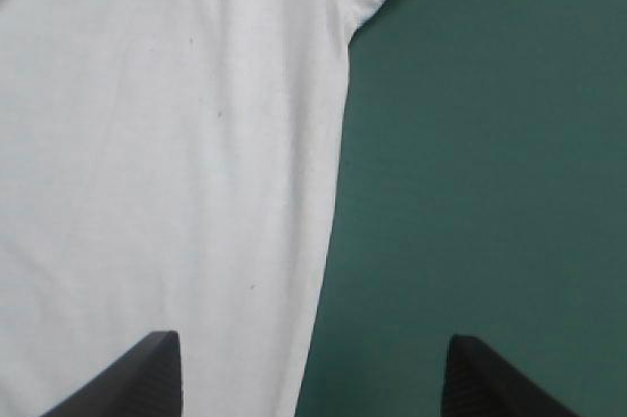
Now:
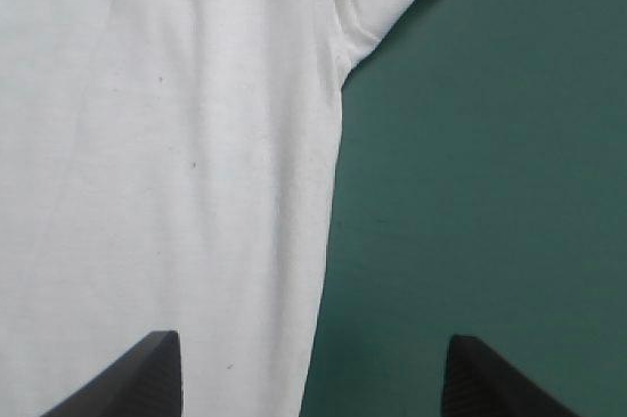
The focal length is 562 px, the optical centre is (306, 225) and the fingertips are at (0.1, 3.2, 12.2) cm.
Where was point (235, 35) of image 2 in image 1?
[255, 1]
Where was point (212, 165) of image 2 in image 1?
[236, 115]
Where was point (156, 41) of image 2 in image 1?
[187, 8]
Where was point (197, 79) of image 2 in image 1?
[223, 38]
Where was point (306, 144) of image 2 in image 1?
[317, 92]
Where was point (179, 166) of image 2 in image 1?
[208, 117]
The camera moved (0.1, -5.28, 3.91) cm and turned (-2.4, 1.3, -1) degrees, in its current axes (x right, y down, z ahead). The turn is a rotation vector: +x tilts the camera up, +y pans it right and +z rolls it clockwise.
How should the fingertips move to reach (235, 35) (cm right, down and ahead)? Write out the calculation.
In image 1: (255, 1)
Lens distortion: small
With the camera's turn undone = (255, 1) rotated by (2.4, -1.3, 1) degrees = (245, -28)
Disparity in y = -28 − 35 = -63 px
Pixels from centre = -28 − 225 = -253 px
Depth = (focal length × move down − pixels from centre × move ahead) / disparity = (562 × (-5.28) − (-253) × 3.91) / (-63) = (-2967.36 − (-989.23)) / (-63) = -1978.13 / (-63) = 31.4 cm
Right of the camera = (x − centre x) × depth / focal length = (235 − 306) × 31.4 / 562 = -4.0 cm
Down from the camera = (y − centre y) × depth / focal length = (35 − 225) × 31.4 / 562 = -10.6 cm
Offset = (right, down, depth) − fingertips = (-4.0, -10.6, 31.4) − (0.1, 3.2, 12.2) = (-4.1, -13.8, 19.2) cm
Would the fingertips close on that exact spot? no
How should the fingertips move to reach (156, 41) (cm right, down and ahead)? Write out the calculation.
In image 1: (187, 8)
Lens distortion: small
With the camera's turn undone = (187, 8) rotated by (2.4, -1.3, 1) degrees = (176, -23)
Disparity in y = -23 − 41 = -64 px
Pixels from centre = -23 − 225 = -248 px
Depth = (focal length × move down − pixels from centre × move ahead) / disparity = (562 × (-5.28) − (-248) × 3.91) / (-64) = (-2967.36 − (-969.68)) / (-64) = -1997.68 / (-64) = 31.2 cm
Right of the camera = (x − centre x) × depth / focal length = (156 − 306) × 31.2 / 562 = -8.3 cm
Down from the camera = (y − centre y) × depth / focal length = (41 − 225) × 31.2 / 562 = -10.2 cm
Offset = (right, down, depth) − fingertips = (-8.3, -10.2, 31.2) − (0.1, 3.2, 12.2) = (-8.4, -13.4, 19.0) cm
Would the fingertips close on that exact spot? no
